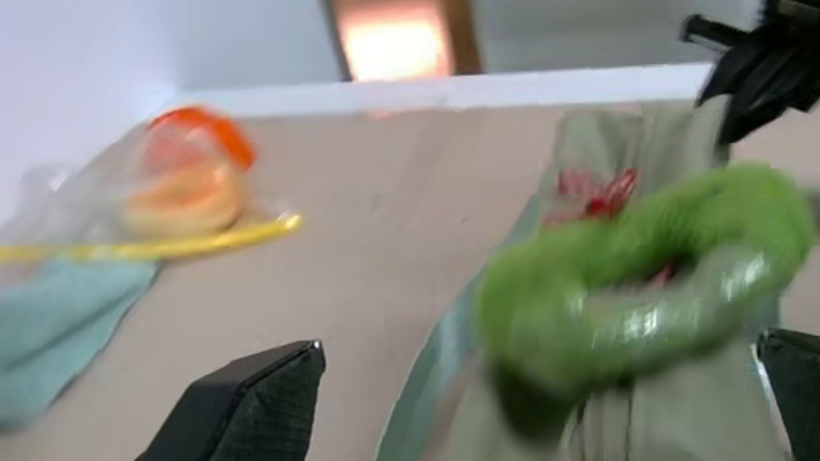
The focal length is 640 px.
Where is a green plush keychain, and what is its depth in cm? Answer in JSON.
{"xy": [560, 322], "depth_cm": 13.9}
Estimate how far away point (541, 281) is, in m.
0.15
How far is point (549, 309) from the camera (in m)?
0.14
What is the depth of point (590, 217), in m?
0.20
